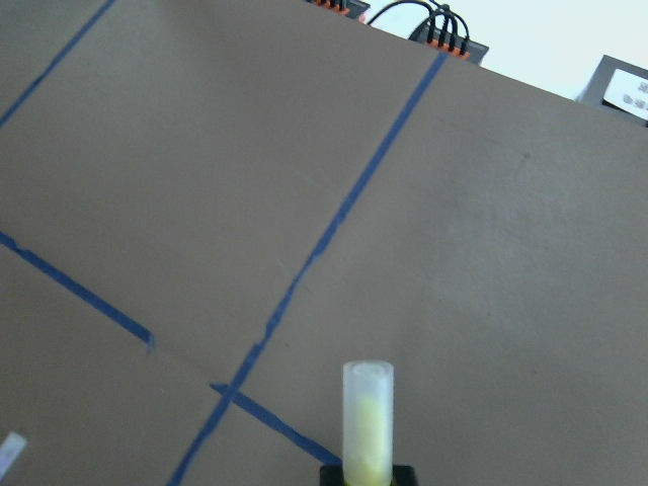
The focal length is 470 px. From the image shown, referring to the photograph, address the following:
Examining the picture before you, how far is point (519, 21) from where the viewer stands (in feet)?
1.973

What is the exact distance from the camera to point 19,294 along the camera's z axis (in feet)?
1.369

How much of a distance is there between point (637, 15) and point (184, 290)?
2.115ft

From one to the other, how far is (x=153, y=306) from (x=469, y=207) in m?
0.291

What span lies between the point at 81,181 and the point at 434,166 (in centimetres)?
33.9

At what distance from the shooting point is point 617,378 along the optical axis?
360 mm

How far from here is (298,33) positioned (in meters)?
0.495

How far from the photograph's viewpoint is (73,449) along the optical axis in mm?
369

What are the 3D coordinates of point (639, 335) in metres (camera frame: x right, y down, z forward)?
(0.250, 0.075, 0.370)

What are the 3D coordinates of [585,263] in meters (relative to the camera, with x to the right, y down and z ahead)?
(0.220, 0.019, 0.392)

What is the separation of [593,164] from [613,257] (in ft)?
0.290

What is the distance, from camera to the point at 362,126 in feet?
1.486

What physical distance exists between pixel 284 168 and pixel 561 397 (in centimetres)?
30.2

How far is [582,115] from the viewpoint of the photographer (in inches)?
17.30

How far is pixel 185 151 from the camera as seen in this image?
1.498 ft

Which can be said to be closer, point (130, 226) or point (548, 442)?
point (548, 442)

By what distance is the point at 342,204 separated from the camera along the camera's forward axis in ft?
1.400

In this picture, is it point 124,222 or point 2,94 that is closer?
point 124,222

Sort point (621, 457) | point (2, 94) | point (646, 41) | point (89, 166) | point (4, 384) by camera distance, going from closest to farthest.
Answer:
point (621, 457) → point (4, 384) → point (89, 166) → point (2, 94) → point (646, 41)

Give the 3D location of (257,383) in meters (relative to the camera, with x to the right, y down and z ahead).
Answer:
(-0.054, 0.115, 0.377)

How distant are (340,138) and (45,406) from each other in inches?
13.63

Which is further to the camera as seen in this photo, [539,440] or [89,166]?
[89,166]

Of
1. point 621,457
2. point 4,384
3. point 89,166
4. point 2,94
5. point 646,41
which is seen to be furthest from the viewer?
point 646,41
